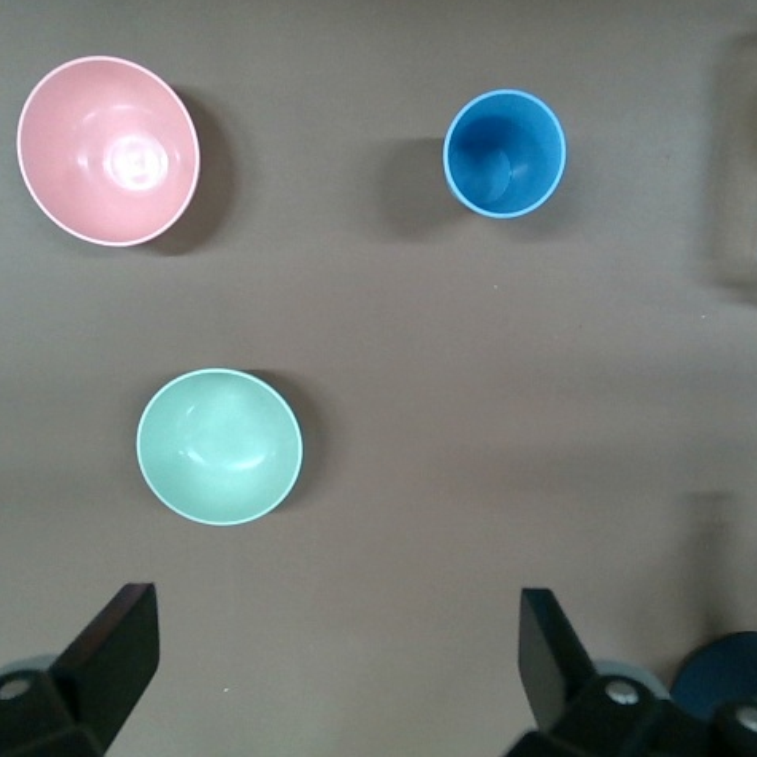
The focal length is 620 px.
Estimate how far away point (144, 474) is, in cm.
51.0
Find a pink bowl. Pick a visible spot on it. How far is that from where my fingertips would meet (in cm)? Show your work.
Where the fingertips would meet: at (344, 601), depth ≈ 16.4 cm
Pink bowl: at (105, 136), depth ≈ 49.0 cm
Ahead = object depth − fingertip depth = 49.0 − 16.4 = 32.6 cm
Right of the fingertips ≈ -21.3 cm
Down from the fingertips ≈ -25.3 cm
Distance = √(ahead² + right² + down²) = √(32.6² + (-21.3)² + (-25.3)²) = 46.4 cm
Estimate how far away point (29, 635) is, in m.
0.595
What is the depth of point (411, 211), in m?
0.519
